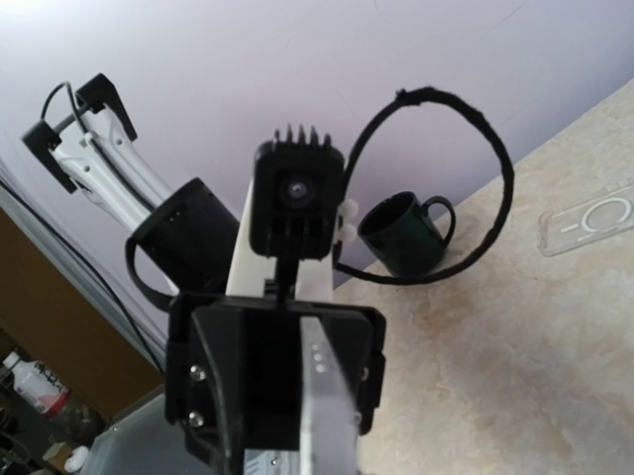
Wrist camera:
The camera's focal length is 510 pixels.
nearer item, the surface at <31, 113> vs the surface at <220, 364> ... The surface at <220, 364>
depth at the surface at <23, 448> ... 2.665 meters
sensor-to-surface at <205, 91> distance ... 0.704 meters
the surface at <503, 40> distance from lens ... 0.690 meters
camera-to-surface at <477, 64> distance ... 0.703 meters
